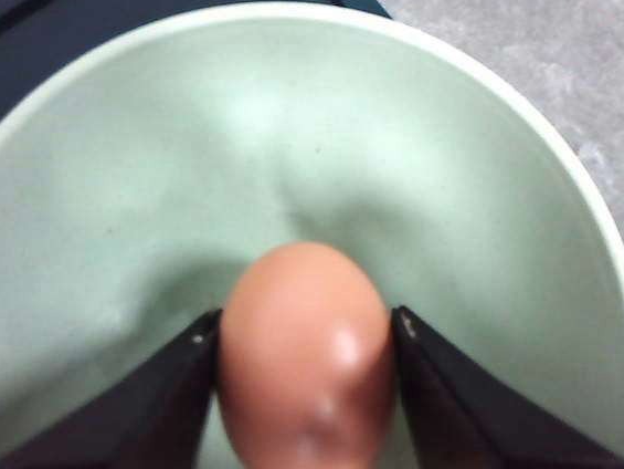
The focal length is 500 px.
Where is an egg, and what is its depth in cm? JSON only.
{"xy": [308, 375], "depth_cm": 9.7}
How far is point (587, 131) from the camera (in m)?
0.17
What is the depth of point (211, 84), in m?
0.11
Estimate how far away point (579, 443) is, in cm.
7.2
